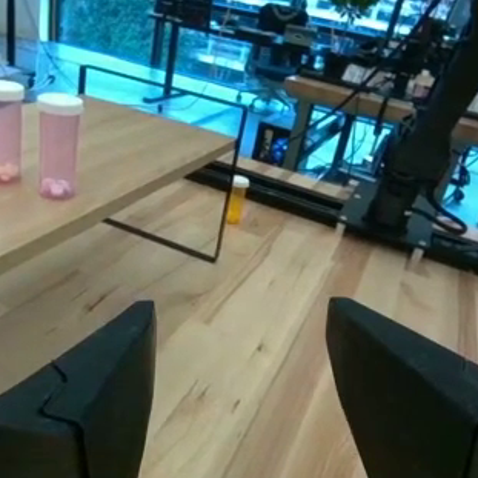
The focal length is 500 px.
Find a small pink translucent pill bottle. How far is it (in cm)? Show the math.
Location: (62, 106)
Opposite edges: (59, 92), (59, 199)
Apparent size = 199 - 92 = 107 px
True size: about 6.5 cm
Distance from the camera = focal length * true size / apparent size = 500 * 6.5 / 107 = 30.4 cm
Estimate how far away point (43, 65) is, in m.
4.249
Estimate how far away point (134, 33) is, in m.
4.363
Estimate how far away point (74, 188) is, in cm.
32.7
